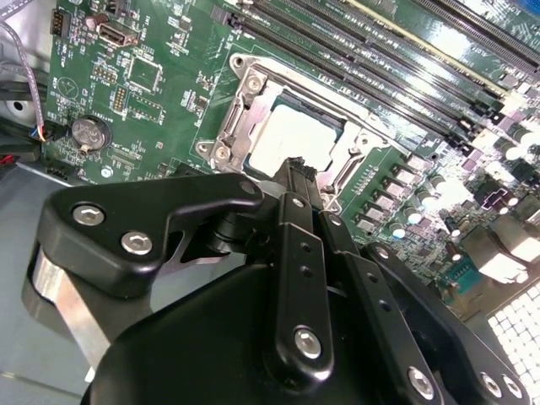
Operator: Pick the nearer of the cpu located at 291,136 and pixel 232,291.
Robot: pixel 232,291
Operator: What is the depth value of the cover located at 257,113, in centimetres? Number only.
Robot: 18.5
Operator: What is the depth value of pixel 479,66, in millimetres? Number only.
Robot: 169
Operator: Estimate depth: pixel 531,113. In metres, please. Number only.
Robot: 0.181
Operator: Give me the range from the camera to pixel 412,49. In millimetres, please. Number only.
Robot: 166
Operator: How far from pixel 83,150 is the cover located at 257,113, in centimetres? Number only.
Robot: 11.1
